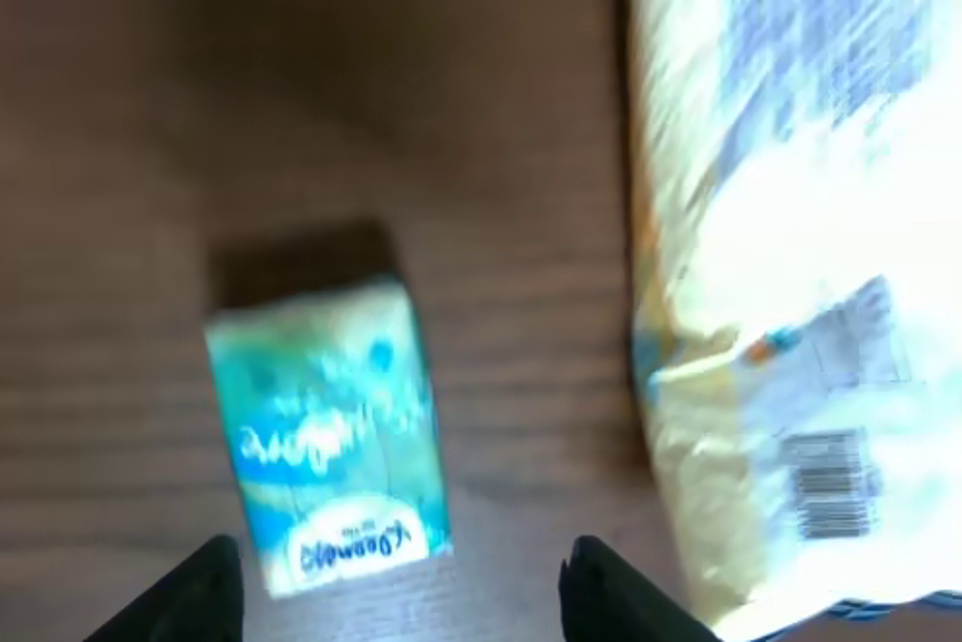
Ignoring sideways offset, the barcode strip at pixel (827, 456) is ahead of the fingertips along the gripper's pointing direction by 0.055 metres.
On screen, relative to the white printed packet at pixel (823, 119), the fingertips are lower.
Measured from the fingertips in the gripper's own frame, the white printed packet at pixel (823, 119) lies 0.103 metres to the right, 0.056 metres up and 0.089 metres forward.
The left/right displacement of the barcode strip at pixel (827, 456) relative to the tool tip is 0.105 metres to the right.
